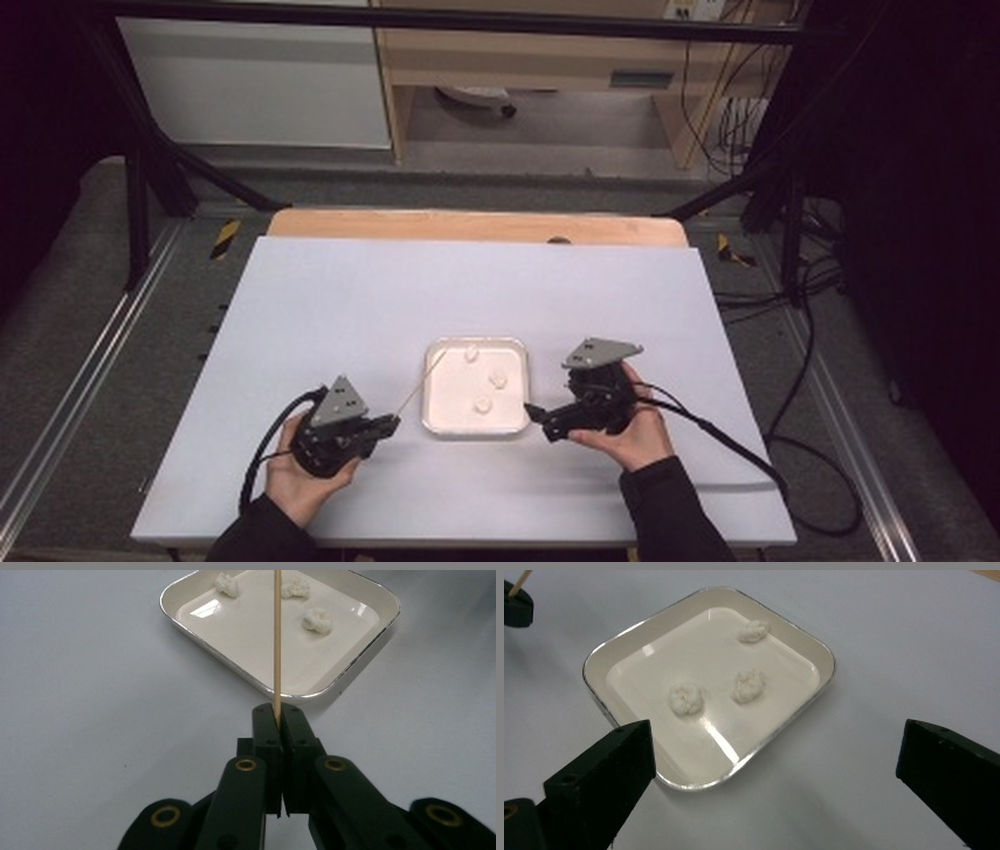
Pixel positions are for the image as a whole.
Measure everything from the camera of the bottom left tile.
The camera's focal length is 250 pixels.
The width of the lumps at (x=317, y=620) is 0.022 m.
